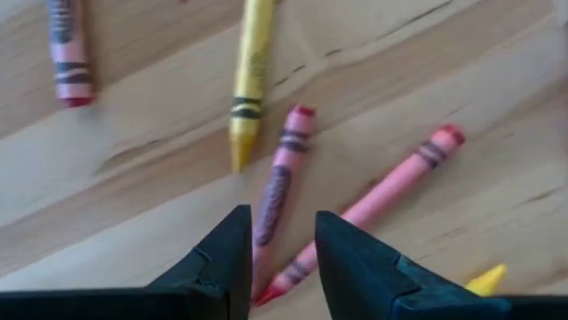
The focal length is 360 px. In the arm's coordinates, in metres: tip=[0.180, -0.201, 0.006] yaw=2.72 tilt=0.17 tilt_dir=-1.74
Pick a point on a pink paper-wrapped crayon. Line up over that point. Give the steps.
Pink paper-wrapped crayon: at (292, 146)
Spot straight below the gripper: (291, 205)
Offset right in the picture: about 0.000 m
Offset up in the picture: about 0.021 m
Picture right, in the arm's axes = (cos(yaw), sin(yaw)) = (cos(2.72), sin(2.72)) = (-0.912, 0.409)
Picture up, in the arm's axes = (-sin(yaw), cos(yaw)) = (-0.409, -0.912)
Move = offset right * picture right + offset up * picture up = 0.000 * (-0.912, 0.409) + 0.021 * (-0.409, -0.912) = (-0.009, -0.019) m
Target = tip + move = (0.180, -0.201) + (-0.009, -0.019) = (0.171, -0.220) m
Distance to move = sqrt((-0.009)^2 + (-0.019)^2) = 0.021 m
Lined up already (within 0.02 m)? 0.021 >= 0.02, so no
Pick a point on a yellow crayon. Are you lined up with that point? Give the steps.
Yellow crayon: at (251, 75)
Spot straight below the gripper: (291, 205)
Offset right in the picture: about -0.013 m
Offset up in the picture: about 0.044 m
Picture right, in the arm's axes = (cos(yaw), sin(yaw)) = (cos(2.72), sin(2.72)) = (-0.912, 0.409)
Picture up, in the arm's axes = (-sin(yaw), cos(yaw)) = (-0.409, -0.912)
Move = offset right * picture right + offset up * picture up = -0.013 * (-0.912, 0.409) + 0.044 * (-0.409, -0.912) = (-0.006, -0.045) m
Target = tip + move = (0.180, -0.201) + (-0.006, -0.045) = (0.174, -0.246) m
Distance to move = sqrt((-0.006)^2 + (-0.045)^2) = 0.045 m
Lined up (within 0.02 m)? 0.045 >= 0.02, so no
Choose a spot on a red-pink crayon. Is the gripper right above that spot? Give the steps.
Red-pink crayon: at (58, 7)
Spot straight below the gripper: (291, 205)
Offset right in the picture: about -0.072 m
Offset up in the picture: about 0.065 m
Picture right, in the arm's axes = (cos(yaw), sin(yaw)) = (cos(2.72), sin(2.72)) = (-0.912, 0.409)
Picture up, in the arm's axes = (-sin(yaw), cos(yaw)) = (-0.409, -0.912)
Move = offset right * picture right + offset up * picture up = -0.072 * (-0.912, 0.409) + 0.065 * (-0.409, -0.912) = (0.039, -0.089) m
Target = tip + move = (0.180, -0.201) + (0.039, -0.089) = (0.219, -0.290) m
Distance to move = sqrt(0.039^2 + (-0.089)^2) = 0.097 m
Lined up (within 0.02 m)? 0.097 >= 0.02, so no
